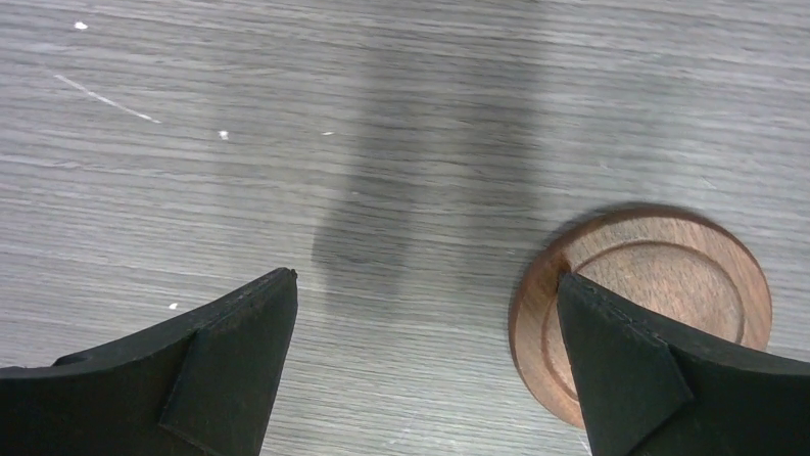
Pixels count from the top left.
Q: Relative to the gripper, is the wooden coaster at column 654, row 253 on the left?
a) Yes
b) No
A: b)
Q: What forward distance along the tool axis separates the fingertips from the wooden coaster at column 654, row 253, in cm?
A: 0.7cm
